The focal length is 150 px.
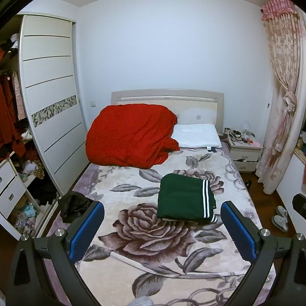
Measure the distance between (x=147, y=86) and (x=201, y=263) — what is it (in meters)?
1.603

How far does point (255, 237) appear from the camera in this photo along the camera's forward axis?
0.214ft

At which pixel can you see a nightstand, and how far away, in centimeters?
[245,150], 135.0 centimeters

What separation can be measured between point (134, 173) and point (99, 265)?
2.327ft

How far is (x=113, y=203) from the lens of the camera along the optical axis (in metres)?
0.836

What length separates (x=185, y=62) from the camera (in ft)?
4.234

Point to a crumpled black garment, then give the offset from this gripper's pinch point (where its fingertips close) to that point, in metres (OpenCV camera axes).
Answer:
(73, 204), offset (-0.494, 0.266, 0.622)

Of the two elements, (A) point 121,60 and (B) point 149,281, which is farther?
(A) point 121,60

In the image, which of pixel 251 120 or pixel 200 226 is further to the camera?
pixel 251 120

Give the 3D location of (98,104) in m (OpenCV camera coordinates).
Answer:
(-0.682, -0.605, 1.667)

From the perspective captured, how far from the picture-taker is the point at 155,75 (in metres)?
1.414

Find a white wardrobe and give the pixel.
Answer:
(51, 106)

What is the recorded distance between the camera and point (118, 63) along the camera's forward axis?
138.0 cm

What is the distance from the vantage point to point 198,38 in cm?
112.4

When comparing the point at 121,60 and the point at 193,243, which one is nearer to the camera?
the point at 193,243

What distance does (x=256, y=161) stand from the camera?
4.583 feet

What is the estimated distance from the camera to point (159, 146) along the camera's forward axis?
1.200 meters

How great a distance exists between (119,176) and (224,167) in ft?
2.678

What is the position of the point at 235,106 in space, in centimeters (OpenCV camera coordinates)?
(96.1, -56.2, 144.5)

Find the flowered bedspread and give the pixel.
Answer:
(151,237)

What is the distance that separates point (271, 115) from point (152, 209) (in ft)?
5.507

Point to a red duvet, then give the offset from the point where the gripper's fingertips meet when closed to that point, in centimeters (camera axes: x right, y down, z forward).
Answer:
(130, 136), offset (-19.7, -17.7, 106.4)
